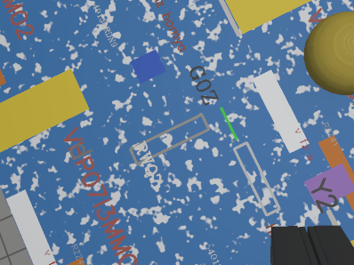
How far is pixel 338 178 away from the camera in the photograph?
0.25 metres

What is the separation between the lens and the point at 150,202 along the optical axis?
0.26m

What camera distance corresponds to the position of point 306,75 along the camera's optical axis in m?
0.26

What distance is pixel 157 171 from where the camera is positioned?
26.1 cm

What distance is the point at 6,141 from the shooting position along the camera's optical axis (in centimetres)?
27.2

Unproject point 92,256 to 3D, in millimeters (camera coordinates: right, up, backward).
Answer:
(-46, -69, -262)

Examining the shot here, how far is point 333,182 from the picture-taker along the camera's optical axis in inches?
9.81

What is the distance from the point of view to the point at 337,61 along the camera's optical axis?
21.5 centimetres

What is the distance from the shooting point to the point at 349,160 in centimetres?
24.9

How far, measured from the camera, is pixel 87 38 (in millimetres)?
272
